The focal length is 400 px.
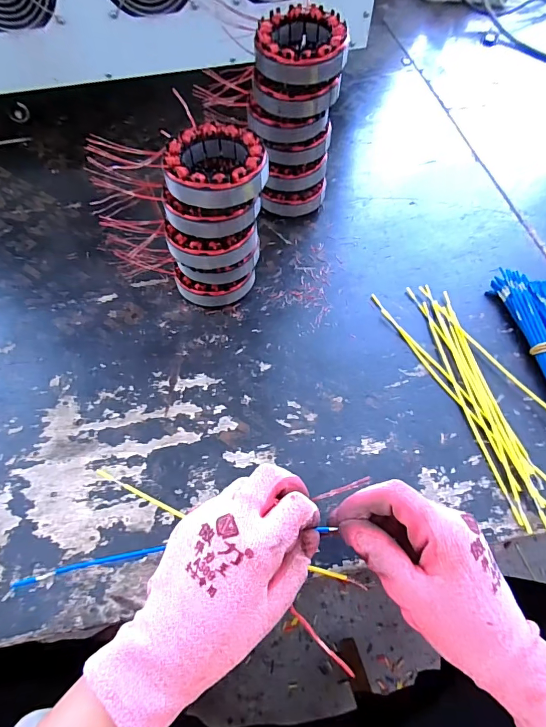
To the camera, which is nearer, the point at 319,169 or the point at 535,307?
the point at 535,307

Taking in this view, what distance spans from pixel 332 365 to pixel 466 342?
14.2 cm

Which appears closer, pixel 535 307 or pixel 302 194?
pixel 535 307

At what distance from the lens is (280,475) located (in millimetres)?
263

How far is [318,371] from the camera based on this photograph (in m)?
0.41

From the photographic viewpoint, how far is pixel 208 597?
0.707ft

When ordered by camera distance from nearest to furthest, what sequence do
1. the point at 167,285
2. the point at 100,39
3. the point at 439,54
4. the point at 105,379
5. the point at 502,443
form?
the point at 502,443
the point at 105,379
the point at 167,285
the point at 100,39
the point at 439,54

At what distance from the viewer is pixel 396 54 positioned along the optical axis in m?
0.70

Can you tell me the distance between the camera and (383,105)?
2.084 ft

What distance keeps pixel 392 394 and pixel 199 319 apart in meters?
0.22

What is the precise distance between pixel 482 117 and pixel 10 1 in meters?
0.66

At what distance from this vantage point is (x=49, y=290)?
18.11 inches

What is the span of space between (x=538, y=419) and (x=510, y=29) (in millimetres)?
828

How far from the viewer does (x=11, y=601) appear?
30.0 centimetres

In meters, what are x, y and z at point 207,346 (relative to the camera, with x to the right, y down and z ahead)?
(-0.069, -0.018, 0.422)

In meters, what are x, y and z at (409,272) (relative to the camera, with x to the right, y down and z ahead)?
(0.159, -0.106, 0.469)

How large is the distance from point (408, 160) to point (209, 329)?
0.38 metres

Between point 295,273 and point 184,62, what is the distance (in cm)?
36.7

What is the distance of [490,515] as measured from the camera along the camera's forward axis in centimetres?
33.2

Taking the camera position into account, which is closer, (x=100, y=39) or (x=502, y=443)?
(x=502, y=443)

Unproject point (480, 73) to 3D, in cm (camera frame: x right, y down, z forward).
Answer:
(34.8, -48.7, 67.6)

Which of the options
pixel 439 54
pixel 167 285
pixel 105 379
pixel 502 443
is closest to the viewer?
pixel 502 443

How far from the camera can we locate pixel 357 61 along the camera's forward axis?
0.69m
